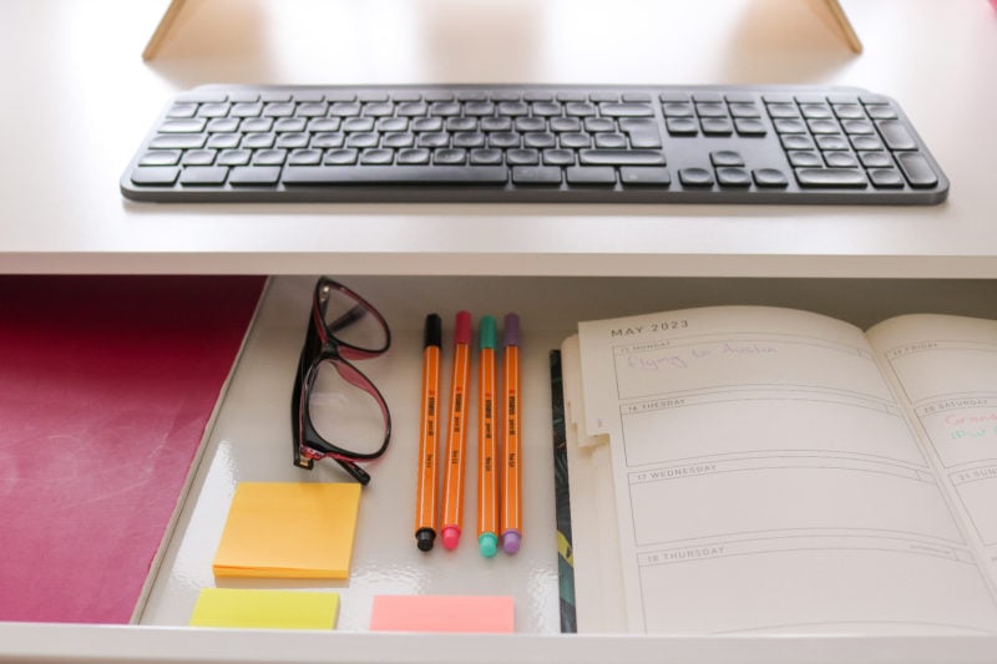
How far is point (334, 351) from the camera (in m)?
0.620
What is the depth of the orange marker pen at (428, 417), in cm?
57.0
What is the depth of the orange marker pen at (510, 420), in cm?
56.3
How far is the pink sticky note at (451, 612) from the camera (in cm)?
47.6
